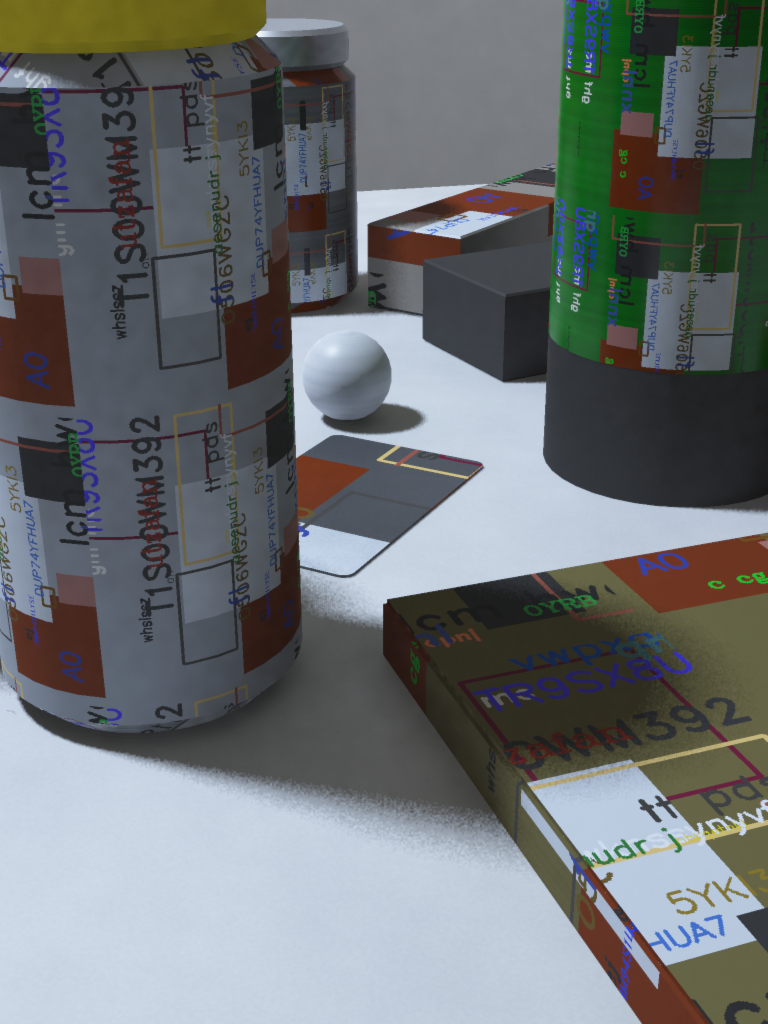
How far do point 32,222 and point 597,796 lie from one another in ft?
0.466

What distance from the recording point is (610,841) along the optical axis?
0.233 meters

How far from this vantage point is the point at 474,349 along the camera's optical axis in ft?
1.650

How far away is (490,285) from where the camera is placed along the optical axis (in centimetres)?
48.8

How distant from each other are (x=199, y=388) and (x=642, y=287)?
0.519 feet

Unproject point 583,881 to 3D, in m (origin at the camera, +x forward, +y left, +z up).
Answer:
(0.228, -0.033, -0.062)

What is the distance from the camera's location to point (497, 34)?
287.2 centimetres

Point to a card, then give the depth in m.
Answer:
[367,498], 0.397 m

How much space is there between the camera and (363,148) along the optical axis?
3074 mm

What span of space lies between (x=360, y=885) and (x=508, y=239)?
378 millimetres

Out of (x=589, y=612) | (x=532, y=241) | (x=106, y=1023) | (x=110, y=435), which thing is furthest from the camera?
(x=532, y=241)

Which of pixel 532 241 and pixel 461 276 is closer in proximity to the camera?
pixel 461 276

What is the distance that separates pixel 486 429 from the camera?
17.67 inches

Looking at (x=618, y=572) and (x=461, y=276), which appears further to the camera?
(x=461, y=276)

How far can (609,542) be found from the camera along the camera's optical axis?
37.1 centimetres

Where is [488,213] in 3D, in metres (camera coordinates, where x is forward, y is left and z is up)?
(0.578, -0.044, 0.126)

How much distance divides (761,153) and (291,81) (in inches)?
9.20

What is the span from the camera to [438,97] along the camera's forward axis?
2969 millimetres
